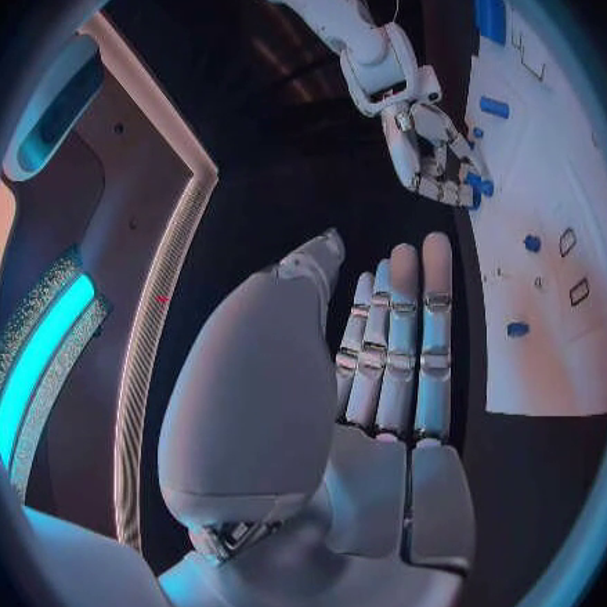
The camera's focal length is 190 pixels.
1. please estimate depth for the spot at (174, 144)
About 50.2 in.
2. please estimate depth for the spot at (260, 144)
About 56.8 in.
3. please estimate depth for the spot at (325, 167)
About 39.9 in.
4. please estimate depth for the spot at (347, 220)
About 32.9 in.
